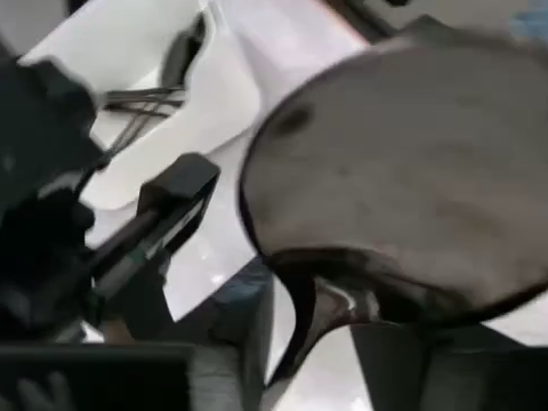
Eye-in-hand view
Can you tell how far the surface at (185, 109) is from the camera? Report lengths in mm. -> Approx. 305 millimeters.
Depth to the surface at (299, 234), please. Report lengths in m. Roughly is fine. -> Approx. 0.09 meters.
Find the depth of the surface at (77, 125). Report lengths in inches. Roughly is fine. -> Approx. 4 inches.
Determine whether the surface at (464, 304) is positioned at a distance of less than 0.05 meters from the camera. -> No.
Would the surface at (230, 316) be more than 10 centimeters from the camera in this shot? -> No.
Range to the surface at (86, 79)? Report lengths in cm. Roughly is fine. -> Approx. 36 centimeters.
